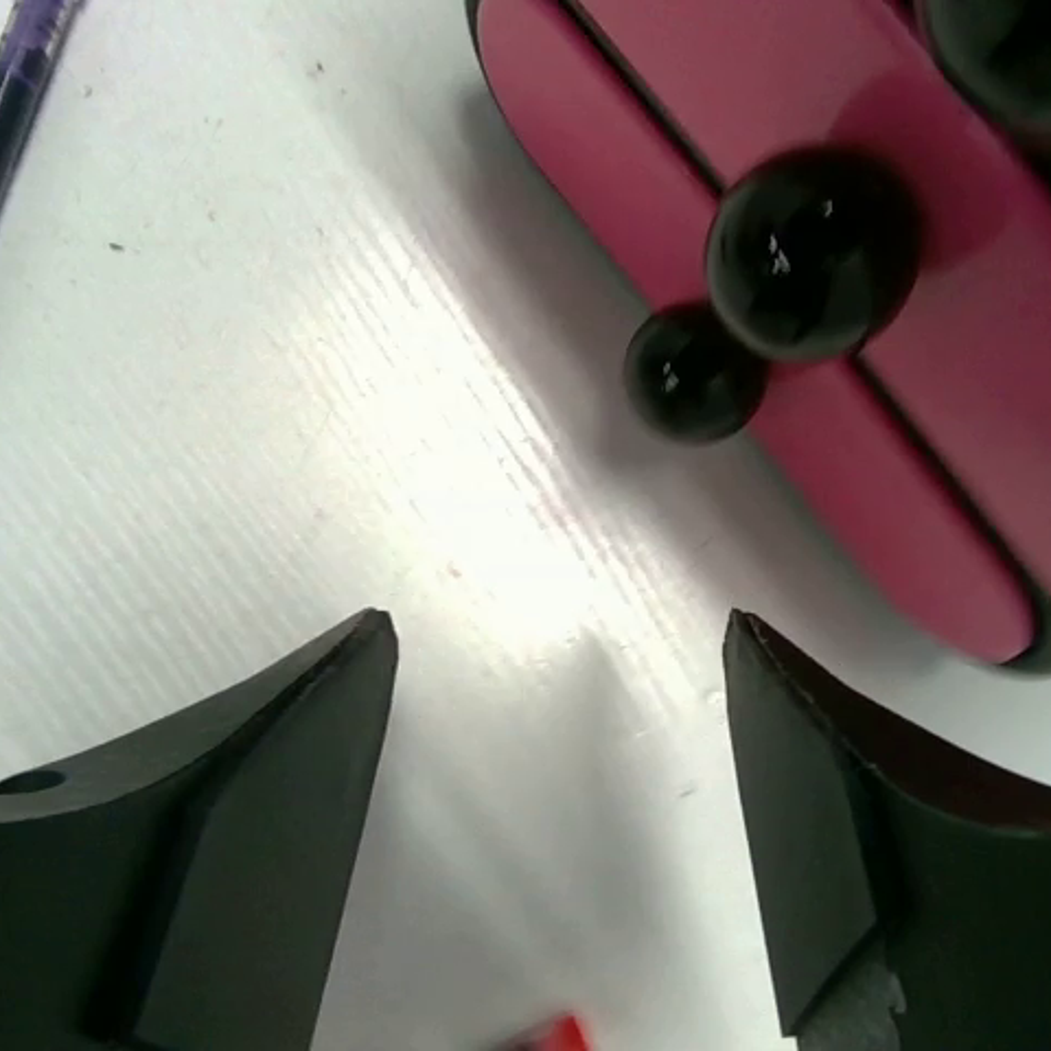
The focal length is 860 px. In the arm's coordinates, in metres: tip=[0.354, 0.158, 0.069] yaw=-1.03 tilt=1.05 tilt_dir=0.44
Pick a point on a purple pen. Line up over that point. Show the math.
Purple pen: pixel (31, 44)
Going straight down, the gripper lands at: (526, 644)
Gap right in the image ≈ -0.118 m
Gap up in the image ≈ 0.135 m
Image right, in the arm's axes = (cos(yaw), sin(yaw)) = (cos(-1.03), sin(-1.03)) = (0.515, -0.857)
Image up, in the arm's axes = (-sin(yaw), cos(yaw)) = (0.857, 0.515)
Move = gap right · image right + gap up · image up = -0.118 · (0.515, -0.857) + 0.135 · (0.857, 0.515) = (0.055, 0.171) m
Target = tip + move = (0.354, 0.158) + (0.055, 0.171) = (0.409, 0.329) m
Distance to move = √(0.055² + 0.171²) = 0.180 m
Lined up before the move (within 0.02 m)? 0.180 ≥ 0.02, so no
